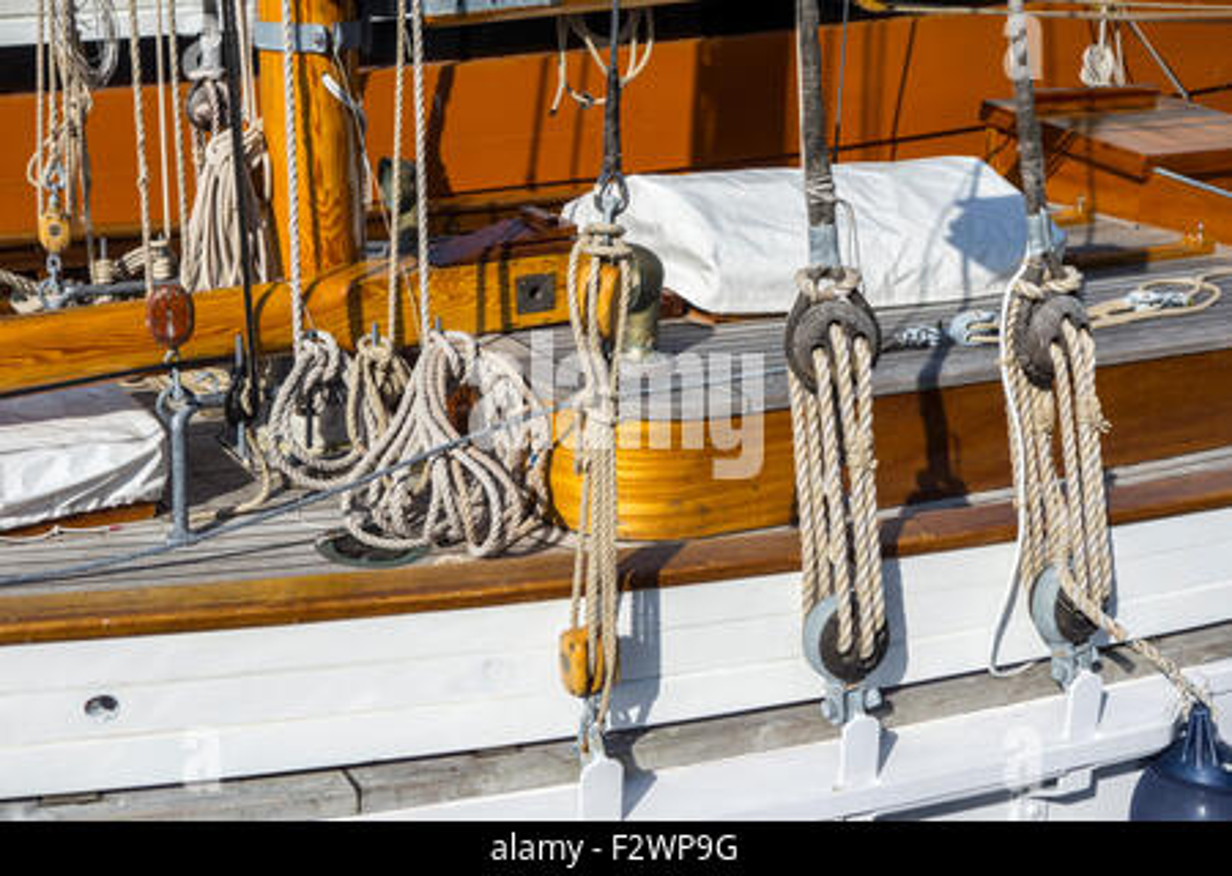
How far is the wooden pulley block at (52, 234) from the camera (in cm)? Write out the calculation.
Endpoints: (53, 210), (53, 254)
True span ≈ 13.1 cm
Apparent span = 254 − 210 = 44 px
Focal length ≈ 3210 px
Distance = focal length × true span / apparent span = 3210 × 13.1 / 44 = 955.7 cm
